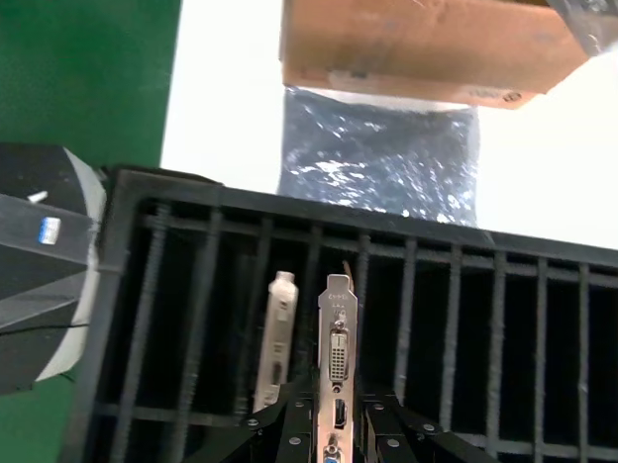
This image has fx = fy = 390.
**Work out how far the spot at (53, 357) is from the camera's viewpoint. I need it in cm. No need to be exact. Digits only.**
80

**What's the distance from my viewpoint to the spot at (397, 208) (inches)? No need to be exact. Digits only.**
17

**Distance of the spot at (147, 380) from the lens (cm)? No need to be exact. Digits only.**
28

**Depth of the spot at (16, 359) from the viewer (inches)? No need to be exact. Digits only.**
31

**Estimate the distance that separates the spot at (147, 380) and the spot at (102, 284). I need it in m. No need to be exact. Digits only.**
0.08

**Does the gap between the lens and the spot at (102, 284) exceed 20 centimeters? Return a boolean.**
true

